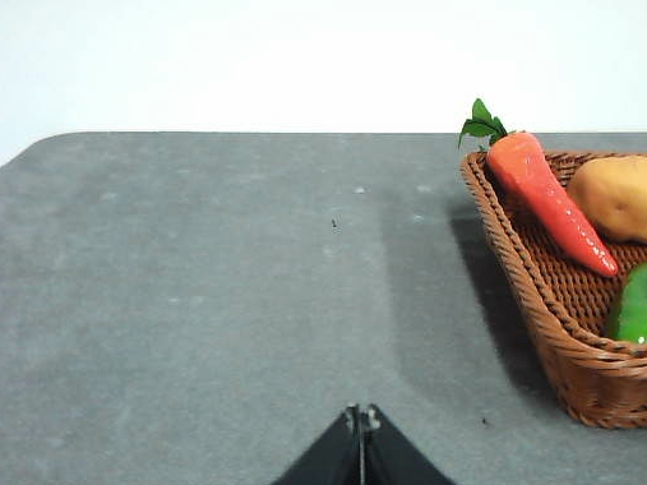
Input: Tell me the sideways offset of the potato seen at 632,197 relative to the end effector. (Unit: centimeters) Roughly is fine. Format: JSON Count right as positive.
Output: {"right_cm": 20}
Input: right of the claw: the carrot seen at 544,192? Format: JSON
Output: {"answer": true}
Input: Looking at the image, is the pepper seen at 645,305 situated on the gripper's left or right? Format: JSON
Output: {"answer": "right"}
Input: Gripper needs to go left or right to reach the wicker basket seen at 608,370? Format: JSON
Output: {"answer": "right"}
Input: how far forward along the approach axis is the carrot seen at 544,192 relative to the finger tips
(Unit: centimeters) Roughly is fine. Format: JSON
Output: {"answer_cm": 31}
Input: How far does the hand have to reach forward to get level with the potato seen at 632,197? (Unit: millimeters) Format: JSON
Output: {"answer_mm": 308}
